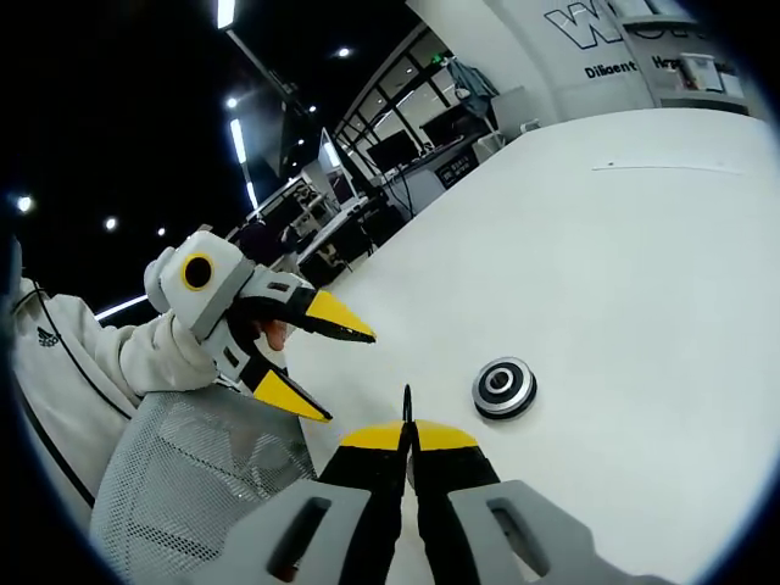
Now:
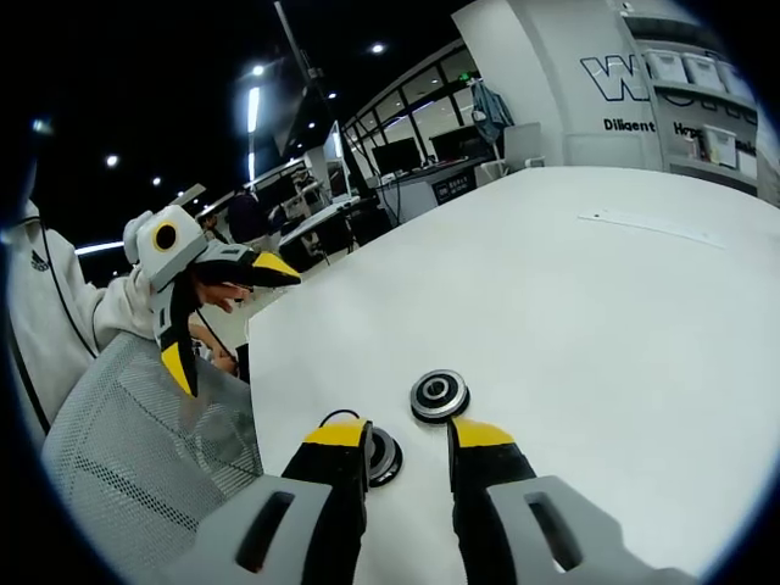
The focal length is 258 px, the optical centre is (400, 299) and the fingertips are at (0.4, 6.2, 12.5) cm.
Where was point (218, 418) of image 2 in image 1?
[272, 446]
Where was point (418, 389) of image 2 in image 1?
[480, 384]
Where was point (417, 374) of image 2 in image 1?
[476, 368]
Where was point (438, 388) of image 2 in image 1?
[501, 379]
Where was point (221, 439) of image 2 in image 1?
[278, 466]
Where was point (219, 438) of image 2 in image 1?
[276, 465]
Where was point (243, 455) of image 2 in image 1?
[302, 476]
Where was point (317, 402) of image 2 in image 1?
[373, 414]
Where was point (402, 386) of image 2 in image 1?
[462, 383]
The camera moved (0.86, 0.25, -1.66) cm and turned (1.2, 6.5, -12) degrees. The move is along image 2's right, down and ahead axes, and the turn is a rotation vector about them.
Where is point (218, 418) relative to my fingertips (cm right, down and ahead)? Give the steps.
In image 1: (272, 446)
Lens distortion: too large to triangulate
Depth by eye ≈ 22.2 cm
Right of the camera ≈ -21.3 cm
Down from the camera ≈ 14.0 cm
Offset = (right, down, depth) − fingertips = (-21.3, 14.0, 22.2) − (0.4, 6.2, 12.5) = (-21.7, 7.8, 9.7) cm
If I closed now, would that point be between the fingertips? no
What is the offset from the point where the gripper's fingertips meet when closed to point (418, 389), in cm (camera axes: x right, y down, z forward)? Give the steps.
In image 1: (480, 384)
Lens distortion: too large to triangulate
Depth by eye ≈ 18.6 cm
Right of the camera ≈ 1.3 cm
Down from the camera ≈ 6.8 cm
Offset = (right, down, depth) − fingertips = (1.3, 6.8, 18.6) − (0.4, 6.2, 12.5) = (0.9, 0.6, 6.1) cm
If I closed now, would that point be between the fingertips? no
